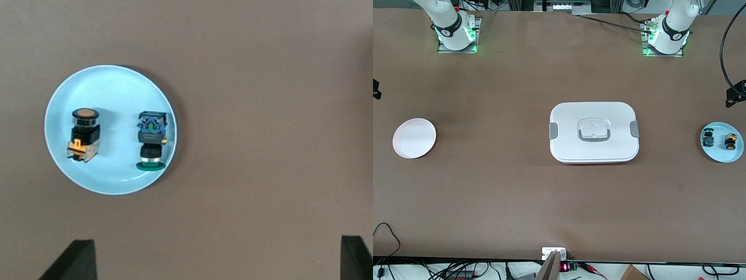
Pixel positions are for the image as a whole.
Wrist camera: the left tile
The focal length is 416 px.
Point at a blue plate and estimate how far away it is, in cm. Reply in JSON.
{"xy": [115, 91], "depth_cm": 57.6}
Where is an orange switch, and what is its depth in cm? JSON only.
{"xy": [82, 134], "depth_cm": 55.2}
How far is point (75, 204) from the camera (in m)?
0.607
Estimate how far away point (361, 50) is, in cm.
56.5
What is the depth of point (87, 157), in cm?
56.2
